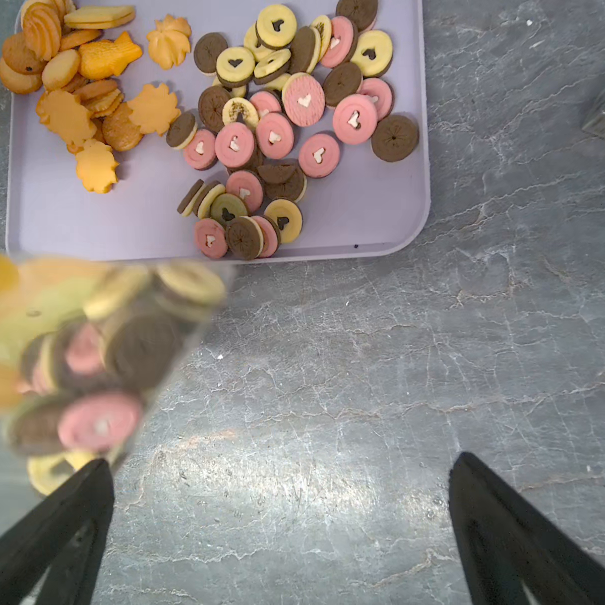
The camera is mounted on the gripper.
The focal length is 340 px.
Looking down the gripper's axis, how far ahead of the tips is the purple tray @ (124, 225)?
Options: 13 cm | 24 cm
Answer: 24 cm
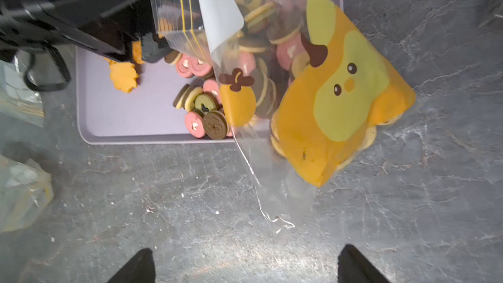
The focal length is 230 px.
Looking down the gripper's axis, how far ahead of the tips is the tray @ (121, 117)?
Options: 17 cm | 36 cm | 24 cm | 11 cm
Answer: 24 cm
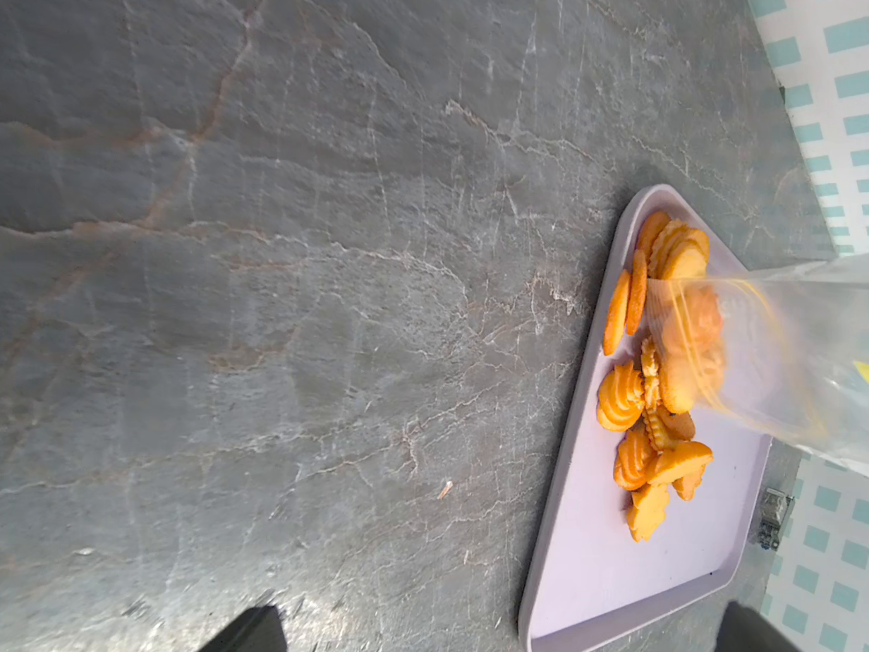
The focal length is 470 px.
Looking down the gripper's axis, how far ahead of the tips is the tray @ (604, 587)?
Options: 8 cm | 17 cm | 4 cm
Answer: 17 cm
